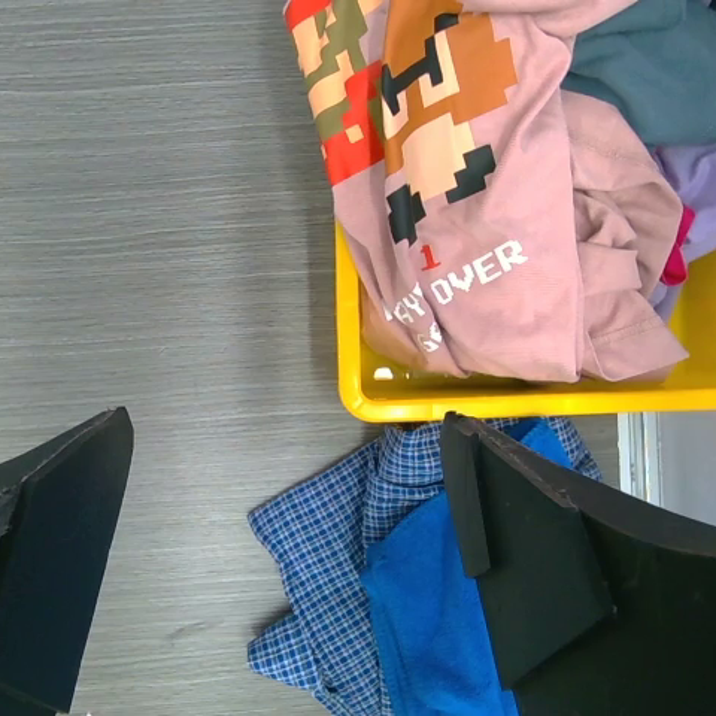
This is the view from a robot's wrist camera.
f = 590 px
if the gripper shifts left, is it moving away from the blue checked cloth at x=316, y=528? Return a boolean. True
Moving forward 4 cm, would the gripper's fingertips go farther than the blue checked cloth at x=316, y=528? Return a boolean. False
